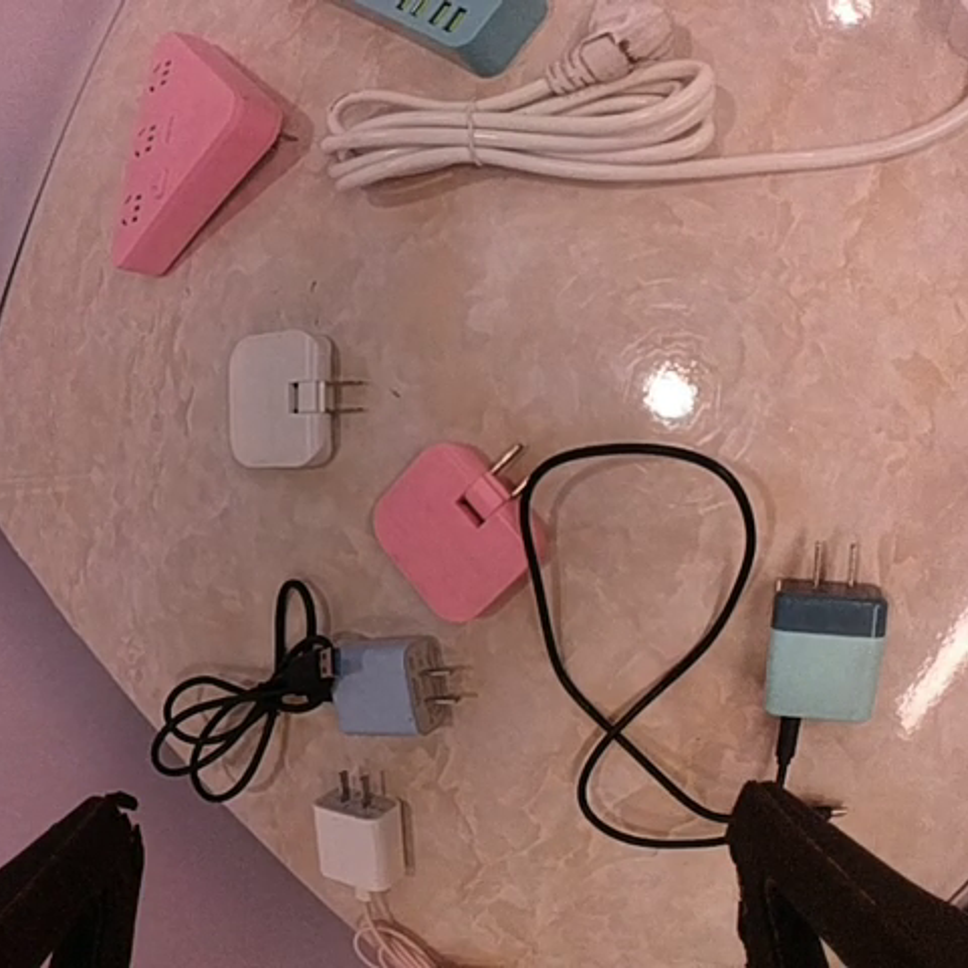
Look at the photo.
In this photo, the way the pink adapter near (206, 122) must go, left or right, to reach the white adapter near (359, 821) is right.
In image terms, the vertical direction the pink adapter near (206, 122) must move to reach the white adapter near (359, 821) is down.
